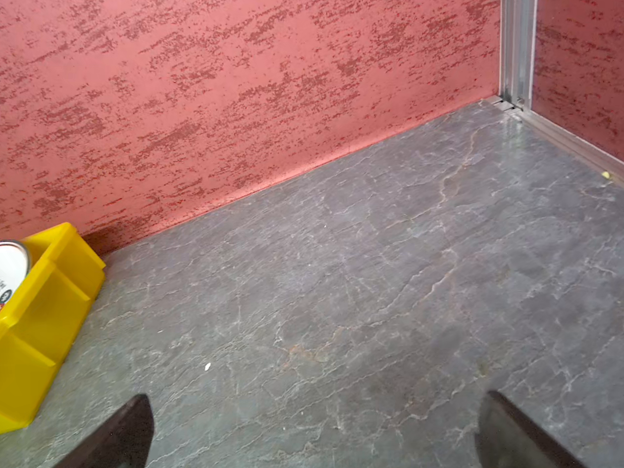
Prompt: Tell me the distance between the camera and the point at (332, 219). Measure in inches. Just the number.
Response: 17.5

Prompt: Please determine how far apart the point at (202, 14) and the point at (405, 119) are. Measure in inches. Just the number.
Response: 13.3

Prompt: Find the distance between the point at (92, 285) and the camera. Measure in inches. Just the number.
Response: 19.9

